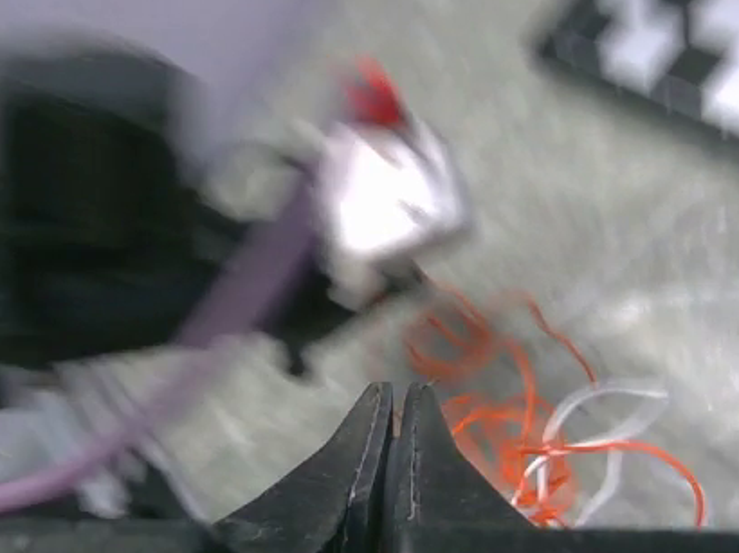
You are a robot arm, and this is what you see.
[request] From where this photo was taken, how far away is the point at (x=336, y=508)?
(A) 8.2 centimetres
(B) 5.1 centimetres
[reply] (A)
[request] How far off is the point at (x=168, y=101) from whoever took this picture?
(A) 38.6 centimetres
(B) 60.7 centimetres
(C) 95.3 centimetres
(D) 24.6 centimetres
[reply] (D)
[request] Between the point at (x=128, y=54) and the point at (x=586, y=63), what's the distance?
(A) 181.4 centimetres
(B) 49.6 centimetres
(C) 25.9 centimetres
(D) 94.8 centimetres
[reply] (C)
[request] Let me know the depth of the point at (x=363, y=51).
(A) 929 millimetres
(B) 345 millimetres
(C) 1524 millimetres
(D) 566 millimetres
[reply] (D)
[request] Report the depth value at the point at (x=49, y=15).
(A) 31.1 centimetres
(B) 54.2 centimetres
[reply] (B)
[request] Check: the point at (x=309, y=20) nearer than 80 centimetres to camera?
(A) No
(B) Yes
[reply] (B)
